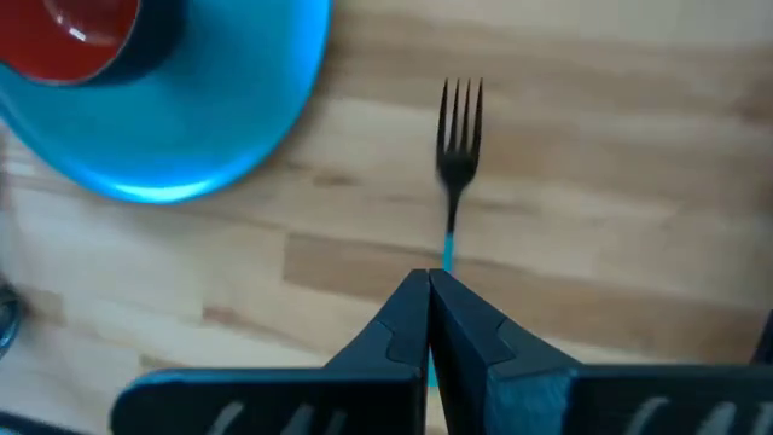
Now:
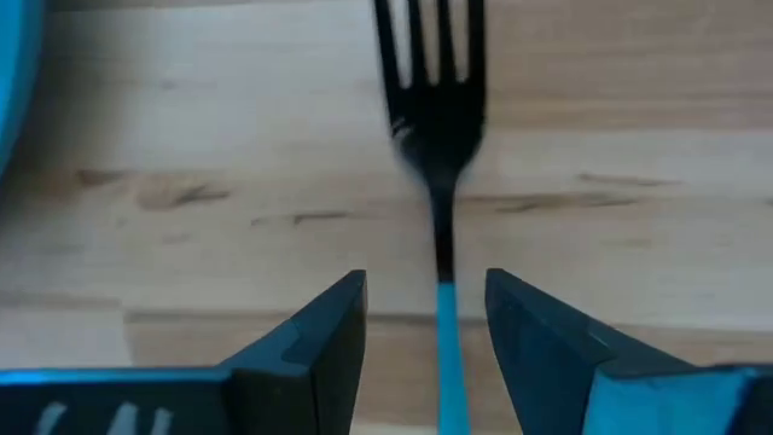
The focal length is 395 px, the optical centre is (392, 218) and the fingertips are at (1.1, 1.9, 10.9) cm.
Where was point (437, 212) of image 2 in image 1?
[451, 205]
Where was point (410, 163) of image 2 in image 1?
[442, 182]
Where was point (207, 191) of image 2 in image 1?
[347, 181]
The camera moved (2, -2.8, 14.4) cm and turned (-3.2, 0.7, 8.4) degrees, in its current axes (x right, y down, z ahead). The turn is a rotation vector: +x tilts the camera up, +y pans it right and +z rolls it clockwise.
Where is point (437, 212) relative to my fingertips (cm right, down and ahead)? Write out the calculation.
Match in image 1: (451, 205)
Lens distortion: small, but the parallax is too slight for a reliable depth
Depth ≈ 11.3 cm
Right of the camera = (x - centre x) × depth / focal length = (437 - 392) × 11.3 / 395 = 1.3 cm
Down from the camera = (y - centre y) × depth / focal length = (212 - 218) × 11.3 / 395 = -0.2 cm
Offset = (right, down, depth) - fingertips = (1.3, -0.2, 11.3) - (1.1, 1.9, 10.9) = (0.2, -2.1, 0.4) cm
Between the fingers? maybe
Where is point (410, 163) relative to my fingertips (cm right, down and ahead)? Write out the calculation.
Match in image 1: (442, 182)
Lens distortion: small, but the parallax is too slight for a reliable depth
Depth ≈ 11.0 cm
Right of the camera = (x - centre x) × depth / focal length = (410 - 392) × 11.0 / 395 = 0.5 cm
Down from the camera = (y - centre y) × depth / focal length = (163 - 218) × 11.0 / 395 = -1.5 cm
Offset = (right, down, depth) - fingertips = (0.5, -1.5, 11.0) - (1.1, 1.9, 10.9) = (-0.6, -3.4, 0.1) cm
Between the fingers? no
